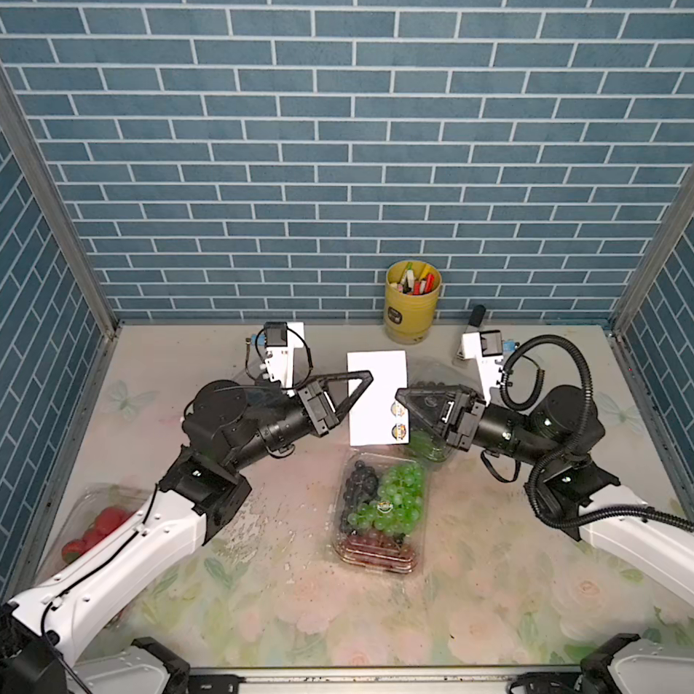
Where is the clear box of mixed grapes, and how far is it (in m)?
(382, 499), 0.872 m
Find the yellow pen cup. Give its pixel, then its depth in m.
(411, 294), 1.094 m
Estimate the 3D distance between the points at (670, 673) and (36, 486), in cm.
101.7
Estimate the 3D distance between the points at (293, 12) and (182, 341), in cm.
68.3
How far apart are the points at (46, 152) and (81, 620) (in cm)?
84.8
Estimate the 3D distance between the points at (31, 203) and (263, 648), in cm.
87.0
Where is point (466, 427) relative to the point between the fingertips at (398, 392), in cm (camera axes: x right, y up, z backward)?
7.3, -3.8, 5.7
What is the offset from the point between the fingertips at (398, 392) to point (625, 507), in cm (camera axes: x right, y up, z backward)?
22.6, -11.6, 12.0
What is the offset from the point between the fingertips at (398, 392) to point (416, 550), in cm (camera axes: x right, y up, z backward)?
4.8, -26.4, -18.4
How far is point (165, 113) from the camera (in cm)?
90.6
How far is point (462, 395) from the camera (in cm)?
65.2
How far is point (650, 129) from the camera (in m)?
0.934
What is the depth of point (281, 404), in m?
0.632
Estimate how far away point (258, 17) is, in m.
0.791
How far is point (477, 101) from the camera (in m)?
0.892
